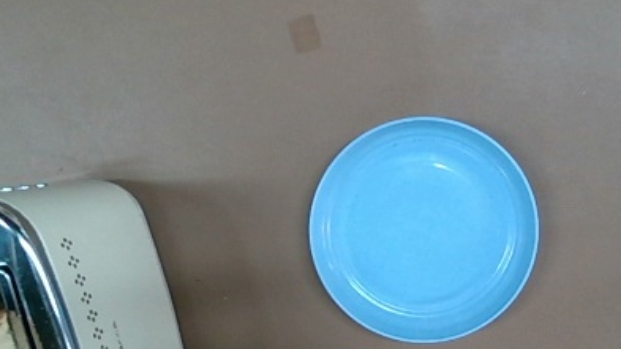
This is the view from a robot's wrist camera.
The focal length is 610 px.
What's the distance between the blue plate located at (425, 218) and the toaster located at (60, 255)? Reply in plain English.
The direct distance between the blue plate located at (425, 218) and the toaster located at (60, 255) works out to 11.5 inches.
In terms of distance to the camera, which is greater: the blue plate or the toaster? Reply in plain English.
Of the blue plate and the toaster, the one with the larger depth is the blue plate.
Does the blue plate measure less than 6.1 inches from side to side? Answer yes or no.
No.
